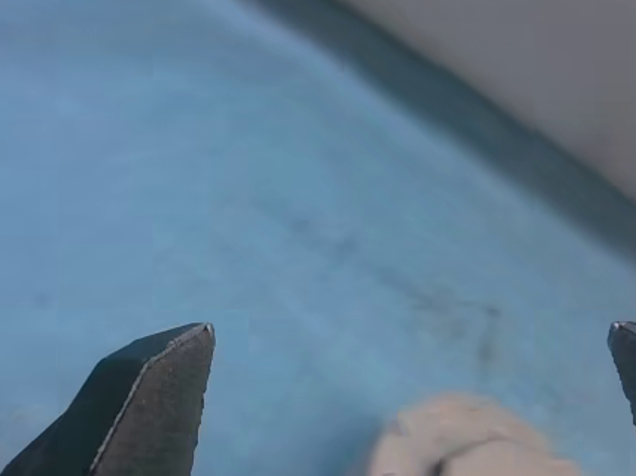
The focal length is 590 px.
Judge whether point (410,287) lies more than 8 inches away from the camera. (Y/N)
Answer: Y
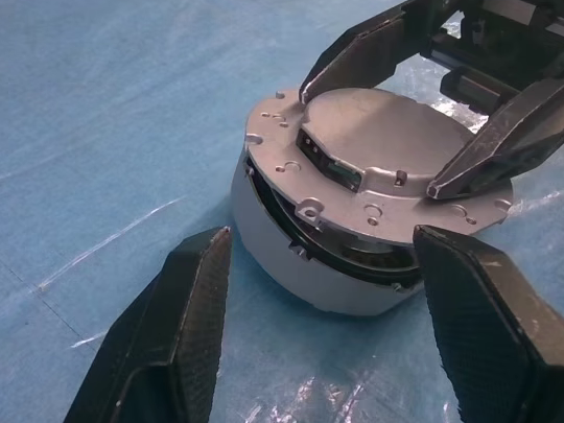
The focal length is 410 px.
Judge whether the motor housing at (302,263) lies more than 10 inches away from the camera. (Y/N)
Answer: N
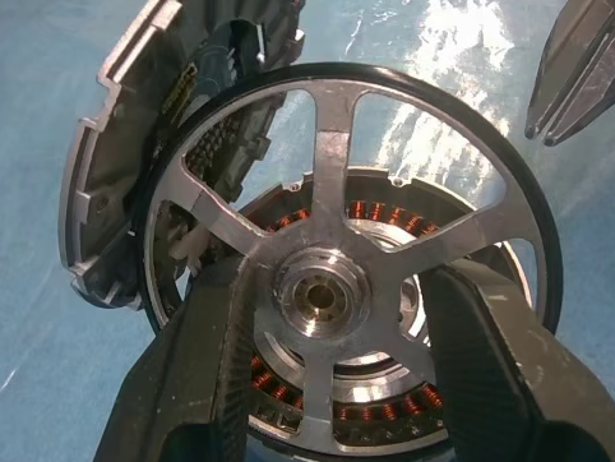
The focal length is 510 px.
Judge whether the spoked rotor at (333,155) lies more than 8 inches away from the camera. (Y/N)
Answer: N
